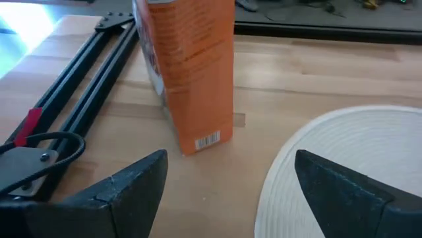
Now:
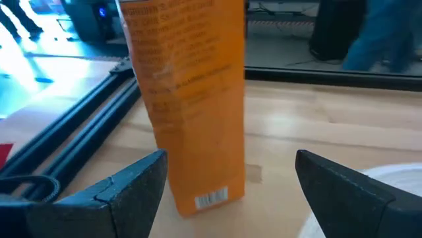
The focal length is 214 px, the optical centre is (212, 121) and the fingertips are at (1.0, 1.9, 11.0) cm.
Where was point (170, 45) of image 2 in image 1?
[182, 31]
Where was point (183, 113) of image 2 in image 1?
[190, 78]
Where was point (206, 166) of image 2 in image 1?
[203, 116]
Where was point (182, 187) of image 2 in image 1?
[186, 132]
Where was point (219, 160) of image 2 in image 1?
[213, 111]
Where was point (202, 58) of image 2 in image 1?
[202, 37]
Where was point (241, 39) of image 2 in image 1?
[231, 20]
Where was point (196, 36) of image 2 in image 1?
[199, 22]
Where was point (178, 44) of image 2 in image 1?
[187, 29]
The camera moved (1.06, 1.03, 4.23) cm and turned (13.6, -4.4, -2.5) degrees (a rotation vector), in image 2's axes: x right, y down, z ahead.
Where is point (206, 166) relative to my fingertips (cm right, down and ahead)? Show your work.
Same point in image 1: (203, 116)
Lens distortion: small
Without the rotation = (203, 116) rotated by (-13.6, 4.4, 2.5) degrees = (219, 167)
Shift in x = 219 − 206 = 13 px
Pixels from centre = 219 − 212 = 7 px
Depth = (focal length × move right − pixels from centre × move ahead) ÷ shift = (214 × 1.06 − 7 × 4.23) ÷ 13 = (226.84 − 29.61) ÷ 13 = 197.23 ÷ 13 = 15.2 cm
Right of the camera = (x − centre x) × depth ÷ focal length = (206 − 212) × 15.2 ÷ 214 = -0.4 cm
Down from the camera = (y − centre y) × depth ÷ focal length = (166 − 121) × 15.2 ÷ 214 = 3.2 cm
From the fingertips = (right, down, depth) − fingertips = (-0.4, 3.2, 15.2) − (1.0, 1.9, 11.0) = (-1.4, 1.3, 4.2) cm
Between the fingers? no
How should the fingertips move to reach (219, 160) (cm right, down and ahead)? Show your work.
Same point in image 1: (213, 111)
Lens distortion: small
Without the rotation = (213, 111) rotated by (-13.6, 4.4, 2.5) degrees = (229, 163)
Shift in x = 229 − 219 = 10 px
Pixels from centre = 229 − 212 = 17 px
Depth = (focal length × move right − pixels from centre × move ahead) ÷ shift = (214 × 1.06 − 17 × 4.23) ÷ 10 = (226.84 − 71.91) ÷ 10 = 154.93 ÷ 10 = 15.5 cm
Right of the camera = (x − centre x) × depth ÷ focal length = (219 − 212) × 15.5 ÷ 214 = 0.5 cm
Down from the camera = (y − centre y) × depth ÷ focal length = (160 − 121) × 15.5 ÷ 214 = 2.8 cm
From the fingertips = (right, down, depth) − fingertips = (0.5, 2.8, 15.5) − (1.0, 1.9, 11.0) = (-0.5, 0.9, 4.5) cm
Between the fingers? no
